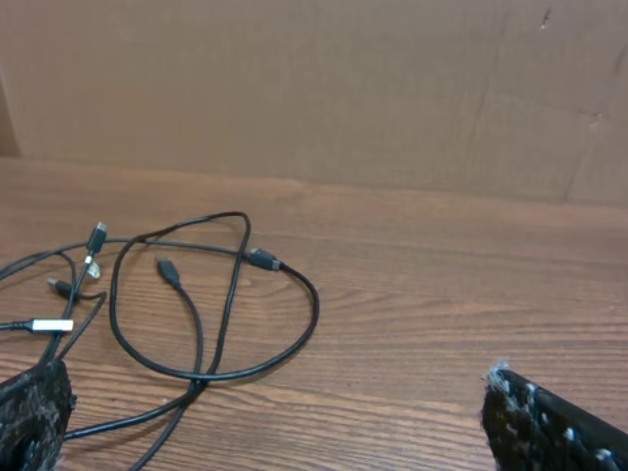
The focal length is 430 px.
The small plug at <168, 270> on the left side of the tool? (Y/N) Y
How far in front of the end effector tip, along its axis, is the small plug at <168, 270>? Roughly 0.275 metres
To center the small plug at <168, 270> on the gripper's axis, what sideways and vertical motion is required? 0.109 metres to the left; 0.133 metres down
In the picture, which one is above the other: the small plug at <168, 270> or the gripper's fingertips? The small plug at <168, 270>
